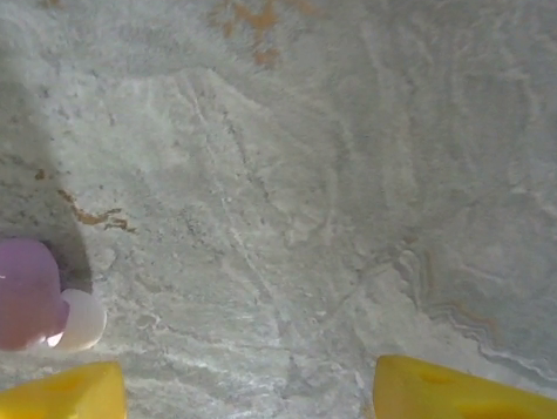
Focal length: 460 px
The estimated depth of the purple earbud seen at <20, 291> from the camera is 79 mm.
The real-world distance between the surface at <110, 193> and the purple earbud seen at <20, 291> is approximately 24 mm.
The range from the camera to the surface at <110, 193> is 87 mm.
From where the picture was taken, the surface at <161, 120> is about 85 mm away.
